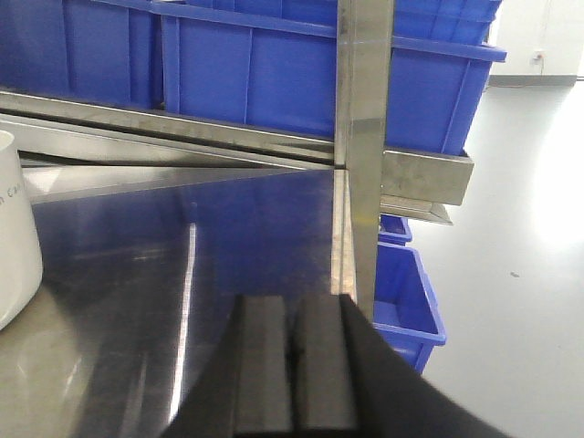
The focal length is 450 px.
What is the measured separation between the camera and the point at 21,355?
28.4cm

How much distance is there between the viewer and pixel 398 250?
1.334 meters

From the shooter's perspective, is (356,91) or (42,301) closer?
(42,301)

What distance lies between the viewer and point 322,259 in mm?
386

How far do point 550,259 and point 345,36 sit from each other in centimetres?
176.9

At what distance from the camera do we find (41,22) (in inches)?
26.53

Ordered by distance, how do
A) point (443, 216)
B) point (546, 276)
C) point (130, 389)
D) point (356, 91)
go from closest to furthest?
point (130, 389) < point (356, 91) < point (443, 216) < point (546, 276)

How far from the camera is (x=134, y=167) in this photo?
0.606 metres

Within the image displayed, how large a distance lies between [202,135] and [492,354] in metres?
1.185

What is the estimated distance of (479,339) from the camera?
1.435 metres

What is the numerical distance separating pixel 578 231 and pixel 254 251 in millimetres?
1972

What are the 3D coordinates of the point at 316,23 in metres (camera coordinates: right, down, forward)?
(0.033, -0.242, 0.607)

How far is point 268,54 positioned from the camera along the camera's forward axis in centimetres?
59.5

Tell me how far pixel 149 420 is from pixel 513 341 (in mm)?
1447

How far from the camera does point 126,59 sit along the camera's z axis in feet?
2.166

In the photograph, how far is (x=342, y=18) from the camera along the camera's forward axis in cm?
54.5

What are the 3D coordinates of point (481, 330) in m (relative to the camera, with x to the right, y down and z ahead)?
(0.615, 0.411, 1.474)

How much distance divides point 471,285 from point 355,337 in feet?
5.763

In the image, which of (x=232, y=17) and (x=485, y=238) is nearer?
(x=232, y=17)

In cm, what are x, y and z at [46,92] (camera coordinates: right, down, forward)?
(-36.3, -16.6, 67.6)

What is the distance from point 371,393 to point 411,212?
0.617 meters

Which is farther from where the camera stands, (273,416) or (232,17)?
(232,17)

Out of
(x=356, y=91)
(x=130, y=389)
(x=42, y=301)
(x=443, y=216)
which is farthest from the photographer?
(x=443, y=216)
